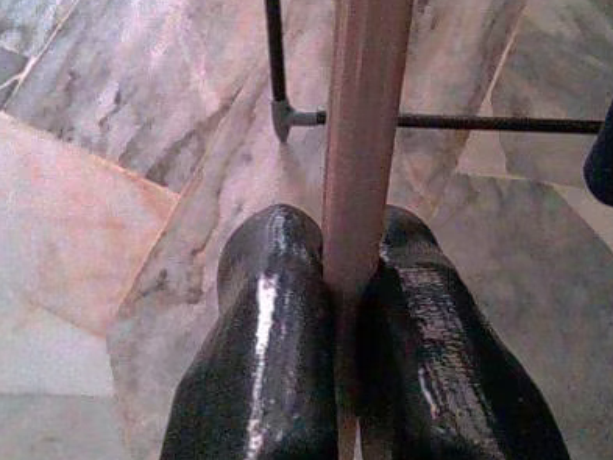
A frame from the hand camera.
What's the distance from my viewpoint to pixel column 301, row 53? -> Pixel column 301, row 53 sits about 86.7 centimetres away.
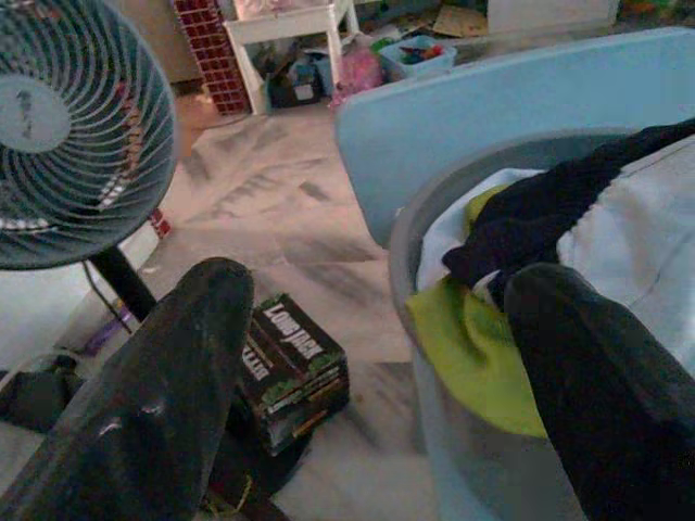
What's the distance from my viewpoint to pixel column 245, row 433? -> Pixel column 245, row 433 sits about 86.7 centimetres away.
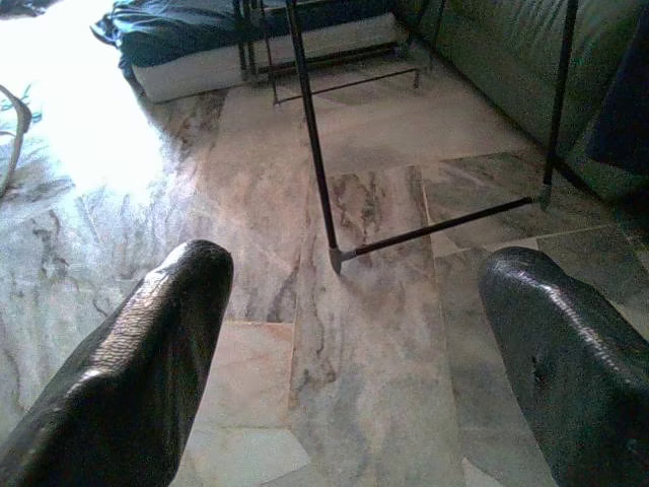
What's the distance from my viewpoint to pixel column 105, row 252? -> Pixel column 105, row 252 sits about 95.2 centimetres away.
